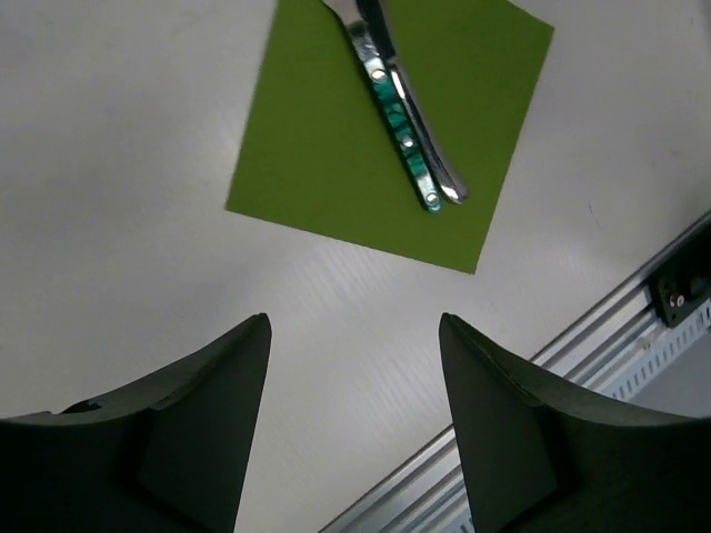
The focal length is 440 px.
Prompt: Need the closer of pixel <367, 281> and pixel <37, 323> to the camera.
Response: The nearer one is pixel <37, 323>.

Prompt: What's the depth of pixel <679, 92> in this frame? Roughly is fine.
Response: Roughly 391 mm.

Prompt: What's the front-to-back distance from pixel <494, 508> to pixel <120, 57>, relative to the camera? Roughly is fine.
Response: 146 mm farther.

Prompt: What distance separates pixel <526, 60> from pixel <37, 323>? Roughly is fine.
Response: It's about 374 mm.

Prompt: Of pixel <538, 305> and pixel <526, 60>, which lies nearer to the camera?
Response: I'd say pixel <526, 60>.

Prompt: Checking: how far is pixel <120, 57> from pixel <367, 281>? Roughly is fine.
Response: Roughly 203 mm in a straight line.

